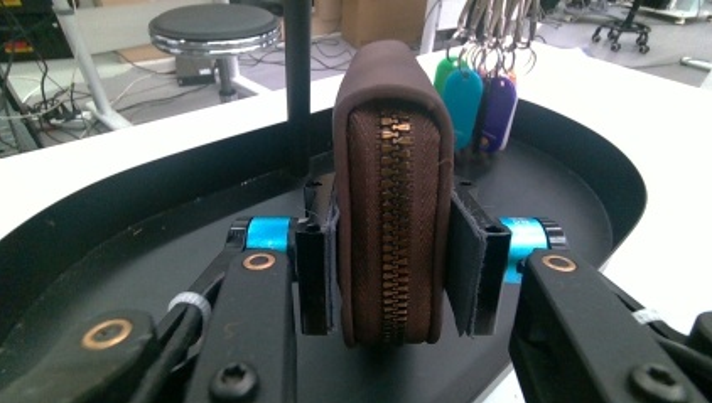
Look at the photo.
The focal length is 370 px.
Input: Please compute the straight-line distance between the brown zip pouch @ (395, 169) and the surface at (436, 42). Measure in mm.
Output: I get 2213 millimeters.
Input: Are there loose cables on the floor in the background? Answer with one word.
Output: Yes
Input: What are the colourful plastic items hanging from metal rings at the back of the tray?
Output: Key tags
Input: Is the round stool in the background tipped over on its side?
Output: No, the stool is standing upright.
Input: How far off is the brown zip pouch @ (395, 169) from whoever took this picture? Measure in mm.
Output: The depth is 78 millimeters.
